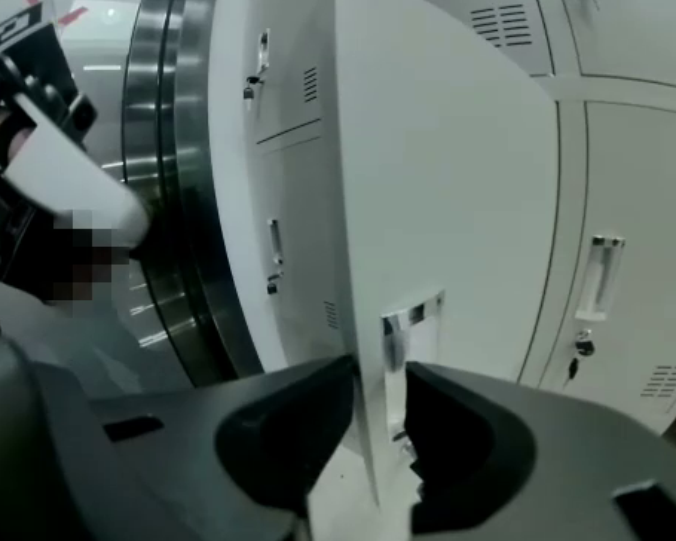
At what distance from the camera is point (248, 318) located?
0.583 m

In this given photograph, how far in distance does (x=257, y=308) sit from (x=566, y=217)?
0.652m

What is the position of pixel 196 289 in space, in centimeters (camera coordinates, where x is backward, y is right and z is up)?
(-48.9, -32.3, -4.7)

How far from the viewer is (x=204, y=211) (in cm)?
45.4

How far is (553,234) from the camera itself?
17.3cm

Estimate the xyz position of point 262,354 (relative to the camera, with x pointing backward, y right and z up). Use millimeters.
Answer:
(-629, -218, -239)

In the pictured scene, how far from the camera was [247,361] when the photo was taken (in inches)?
23.29

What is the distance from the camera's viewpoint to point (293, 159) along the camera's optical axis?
39.9cm

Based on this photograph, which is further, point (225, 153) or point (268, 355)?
point (268, 355)

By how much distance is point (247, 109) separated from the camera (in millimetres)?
453

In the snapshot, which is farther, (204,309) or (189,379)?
(189,379)

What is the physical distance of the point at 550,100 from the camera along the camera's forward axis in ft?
0.412

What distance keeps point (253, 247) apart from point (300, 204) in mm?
215

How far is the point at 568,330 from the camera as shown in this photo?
18.9 cm

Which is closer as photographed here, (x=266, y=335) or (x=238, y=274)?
(x=238, y=274)

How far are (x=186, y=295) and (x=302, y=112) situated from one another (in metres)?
0.471

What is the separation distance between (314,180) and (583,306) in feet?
1.450

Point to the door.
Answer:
(440,165)
